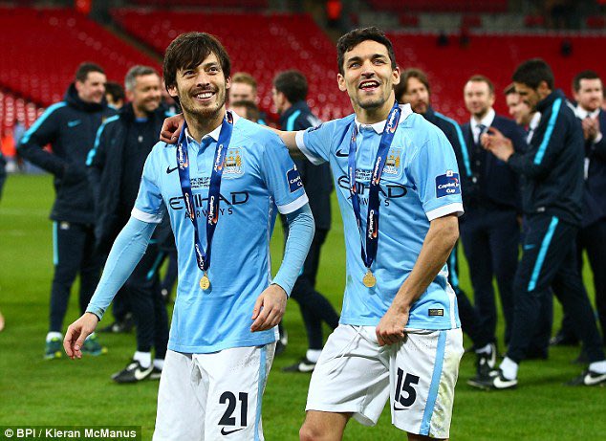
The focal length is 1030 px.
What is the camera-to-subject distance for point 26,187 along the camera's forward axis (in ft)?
80.7

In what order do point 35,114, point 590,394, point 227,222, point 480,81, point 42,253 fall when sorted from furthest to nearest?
point 35,114 > point 42,253 > point 480,81 > point 590,394 > point 227,222

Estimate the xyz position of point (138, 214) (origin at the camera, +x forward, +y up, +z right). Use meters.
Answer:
(3.93, 0.02, -0.63)

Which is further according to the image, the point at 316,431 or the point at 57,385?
the point at 57,385

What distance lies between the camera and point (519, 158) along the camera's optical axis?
22.1ft

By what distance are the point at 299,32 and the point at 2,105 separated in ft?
40.3

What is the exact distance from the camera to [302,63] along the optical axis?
119 feet

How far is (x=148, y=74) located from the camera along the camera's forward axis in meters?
6.89

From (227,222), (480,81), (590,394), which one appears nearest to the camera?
(227,222)

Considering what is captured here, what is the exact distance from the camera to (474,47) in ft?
124

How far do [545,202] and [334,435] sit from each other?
333cm

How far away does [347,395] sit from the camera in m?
3.91

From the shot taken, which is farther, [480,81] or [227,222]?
[480,81]

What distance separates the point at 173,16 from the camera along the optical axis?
121 ft

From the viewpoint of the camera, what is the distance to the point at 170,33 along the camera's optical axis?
35.9 metres

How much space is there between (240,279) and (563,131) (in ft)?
11.6

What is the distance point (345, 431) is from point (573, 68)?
33643 millimetres

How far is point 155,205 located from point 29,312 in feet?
20.5

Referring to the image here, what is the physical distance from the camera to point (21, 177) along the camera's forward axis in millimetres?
28031

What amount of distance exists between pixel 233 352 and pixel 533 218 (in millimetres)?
3669

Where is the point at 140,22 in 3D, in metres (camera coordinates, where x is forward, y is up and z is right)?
(36.16, 6.94, -5.72)

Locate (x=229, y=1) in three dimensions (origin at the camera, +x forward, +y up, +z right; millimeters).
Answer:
(38750, 8231, -2750)

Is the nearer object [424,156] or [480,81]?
[424,156]
